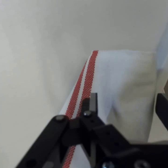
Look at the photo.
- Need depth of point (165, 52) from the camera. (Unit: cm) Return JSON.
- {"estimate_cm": 19.6}
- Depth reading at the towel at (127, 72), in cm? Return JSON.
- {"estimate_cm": 18.0}
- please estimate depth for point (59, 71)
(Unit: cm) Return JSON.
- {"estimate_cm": 23.8}
